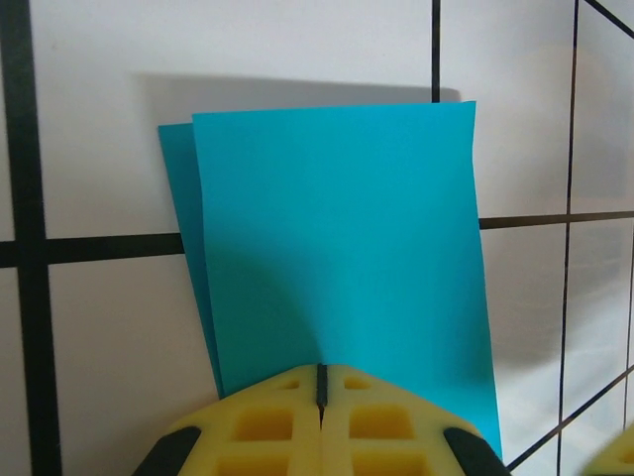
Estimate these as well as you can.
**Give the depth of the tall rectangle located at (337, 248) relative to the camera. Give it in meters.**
0.086 meters

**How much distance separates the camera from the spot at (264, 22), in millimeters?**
73 millimeters

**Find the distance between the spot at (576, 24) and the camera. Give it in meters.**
0.151 meters

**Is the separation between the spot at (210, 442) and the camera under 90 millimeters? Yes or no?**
yes

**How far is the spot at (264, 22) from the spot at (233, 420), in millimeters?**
73 millimeters

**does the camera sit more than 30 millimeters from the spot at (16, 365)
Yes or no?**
yes

